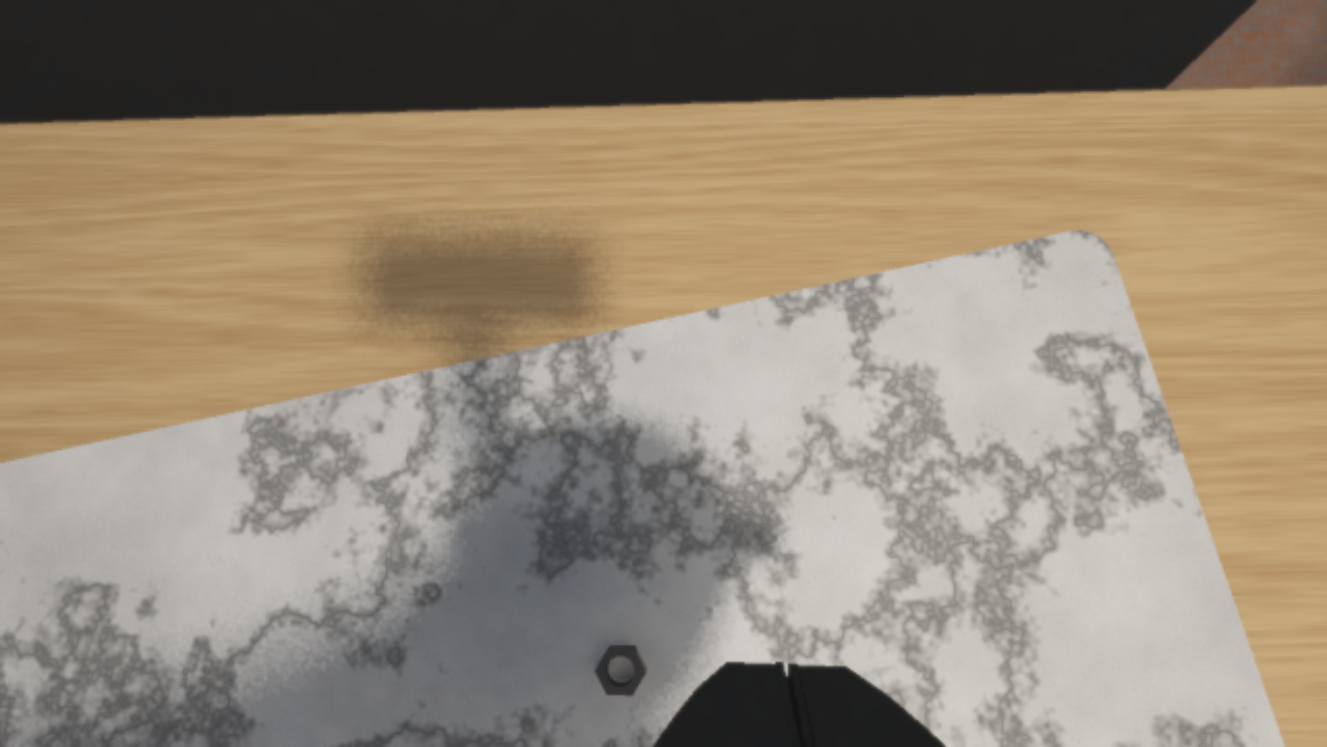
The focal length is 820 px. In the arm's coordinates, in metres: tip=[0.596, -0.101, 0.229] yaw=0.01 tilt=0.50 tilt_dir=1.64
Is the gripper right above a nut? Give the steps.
Nut: pixel (610, 681)
Spot straight below the gripper: (729, 602)
Offset right in the image ≈ -0.042 m
Offset up in the image ≈ -0.029 m
Image right, in the arm's axes = (cos(yaw), sin(yaw)) = (cos(0.01), sin(0.01)) = (1.000, 0.010)
Image up, in the arm's axes = (-sin(yaw), cos(yaw)) = (-0.010, 1.000)
Move = offset right * image right + offset up * image up = -0.042 * (1.000, 0.010) + (-0.029) * (-0.010, 1.000) = (-0.042, -0.029) m
Target = tip + move = (0.596, -0.101) + (-0.042, -0.029) = (0.554, -0.130) m
Length of the move = sqrt((-0.042)^2 + (-0.029)^2) = 0.051 m
Lined up (within 0.02 m)? 0.051 >= 0.02, so no
